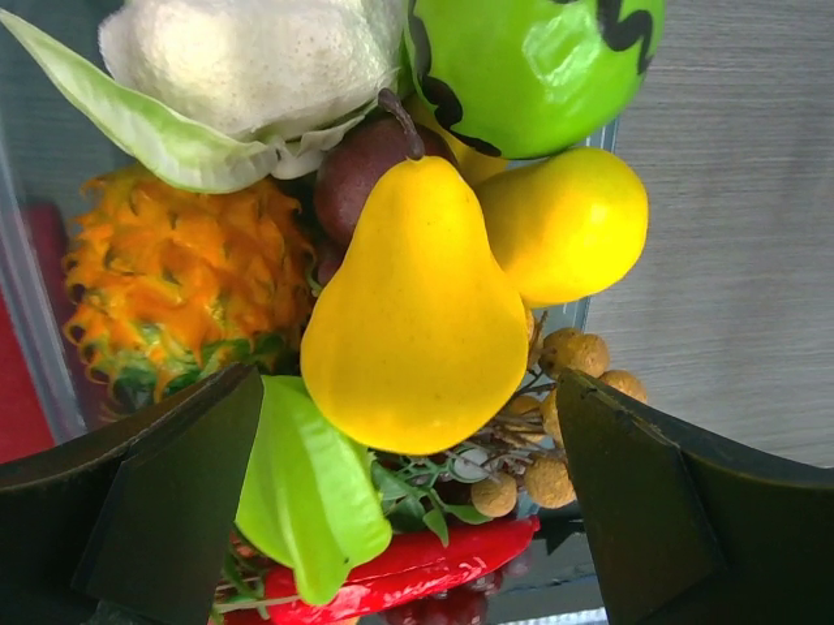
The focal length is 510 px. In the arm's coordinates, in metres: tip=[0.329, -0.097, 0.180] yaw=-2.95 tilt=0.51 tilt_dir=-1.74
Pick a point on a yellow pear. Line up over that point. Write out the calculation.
Yellow pear: at (415, 339)
Where the gripper would land: (406, 377)
Gap right in the picture ≈ 0.002 m
Gap up in the picture ≈ 0.014 m
Picture right, in the arm's axes = (cos(yaw), sin(yaw)) = (cos(-2.95), sin(-2.95)) = (-0.982, -0.190)
Picture up, in the arm's axes = (-sin(yaw), cos(yaw)) = (0.190, -0.982)
Move = gap right · picture right + gap up · picture up = 0.002 · (-0.982, -0.190) + 0.014 · (0.190, -0.982) = (0.001, -0.014) m
Goal = tip + move = (0.329, -0.097) + (0.001, -0.014) = (0.330, -0.111) m
Distance to move = √(0.001² + (-0.014)²) = 0.014 m
Already lined up (within 0.02 m)? 0.014 < 0.02, so yes
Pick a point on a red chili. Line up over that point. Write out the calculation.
Red chili: at (415, 567)
Where the gripper would land: (406, 377)
Gap right in the picture ≈ 0.010 m
Gap up in the picture ≈ -0.119 m
Picture right, in the arm's axes = (cos(yaw), sin(yaw)) = (cos(-2.95), sin(-2.95)) = (-0.982, -0.190)
Picture up, in the arm's axes = (-sin(yaw), cos(yaw)) = (0.190, -0.982)
Move = gap right · picture right + gap up · picture up = 0.010 · (-0.982, -0.190) + (-0.119) · (0.190, -0.982) = (-0.032, 0.115) m
Goal = tip + move = (0.329, -0.097) + (-0.032, 0.115) = (0.297, 0.018) m
Distance to move = √((-0.032)² + 0.115²) = 0.119 m
Already lined up (within 0.02 m)? 0.119 ≥ 0.02, so no
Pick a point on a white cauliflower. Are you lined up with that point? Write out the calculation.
White cauliflower: at (276, 72)
Where the gripper would land: (406, 377)
Gap right in the picture ≈ -0.032 m
Gap up in the picture ≈ 0.084 m
Picture right, in the arm's axes = (cos(yaw), sin(yaw)) = (cos(-2.95), sin(-2.95)) = (-0.982, -0.190)
Picture up, in the arm's axes = (-sin(yaw), cos(yaw)) = (0.190, -0.982)
Move = gap right · picture right + gap up · picture up = -0.032 · (-0.982, -0.190) + 0.084 · (0.190, -0.982) = (0.047, -0.076) m
Goal = tip + move = (0.329, -0.097) + (0.047, -0.076) = (0.376, -0.173) m
Distance to move = √(0.047² + (-0.076)²) = 0.089 m
Lined up (within 0.02 m)? 0.089 ≥ 0.02, so no
